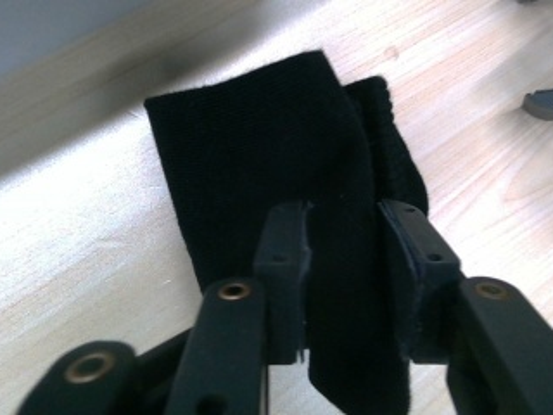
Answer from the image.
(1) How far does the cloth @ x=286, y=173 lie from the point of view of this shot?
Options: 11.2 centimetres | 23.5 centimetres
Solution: 11.2 centimetres
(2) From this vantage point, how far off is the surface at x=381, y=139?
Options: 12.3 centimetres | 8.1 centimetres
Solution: 12.3 centimetres
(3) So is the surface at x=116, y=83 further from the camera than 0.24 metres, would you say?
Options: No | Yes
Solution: No
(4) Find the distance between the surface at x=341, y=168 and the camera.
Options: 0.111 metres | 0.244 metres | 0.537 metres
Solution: 0.111 metres
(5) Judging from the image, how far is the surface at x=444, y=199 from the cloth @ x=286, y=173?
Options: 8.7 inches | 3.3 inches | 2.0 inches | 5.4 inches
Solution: 3.3 inches
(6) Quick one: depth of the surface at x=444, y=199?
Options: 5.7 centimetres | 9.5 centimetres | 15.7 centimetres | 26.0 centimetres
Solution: 15.7 centimetres
